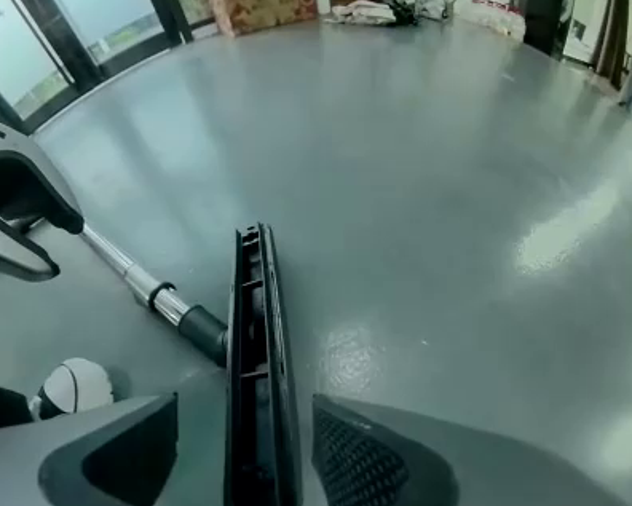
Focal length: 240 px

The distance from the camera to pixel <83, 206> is 38.1 centimetres.
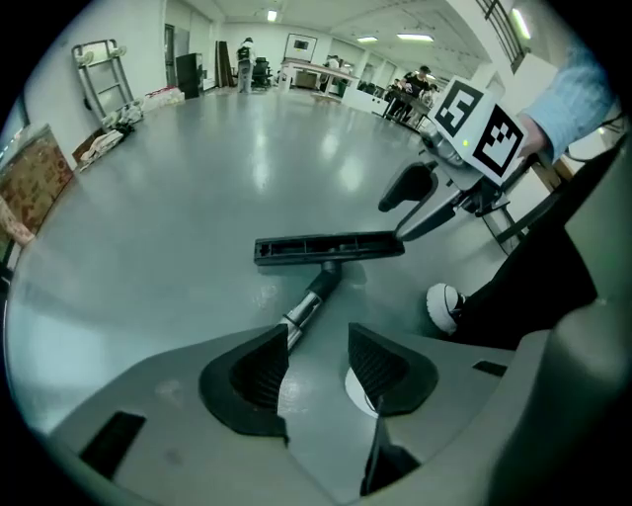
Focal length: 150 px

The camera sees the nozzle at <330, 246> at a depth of 26.6 centimetres.
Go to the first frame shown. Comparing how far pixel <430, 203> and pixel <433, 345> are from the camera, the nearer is pixel <433, 345>.
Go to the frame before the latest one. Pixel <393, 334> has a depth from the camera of 24.4 centimetres.
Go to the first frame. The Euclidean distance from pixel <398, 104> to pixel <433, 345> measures 50.2 centimetres.
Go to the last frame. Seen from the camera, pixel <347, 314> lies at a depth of 26.7 centimetres.
